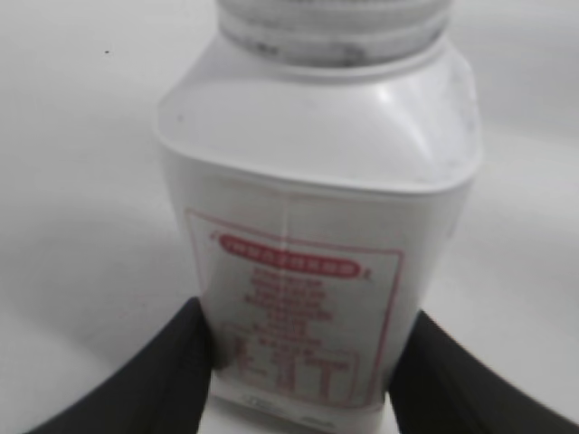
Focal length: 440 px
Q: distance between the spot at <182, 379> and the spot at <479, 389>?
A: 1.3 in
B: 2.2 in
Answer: B
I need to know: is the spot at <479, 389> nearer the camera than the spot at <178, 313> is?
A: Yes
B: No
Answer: A
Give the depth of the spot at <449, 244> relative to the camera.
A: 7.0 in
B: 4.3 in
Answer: A
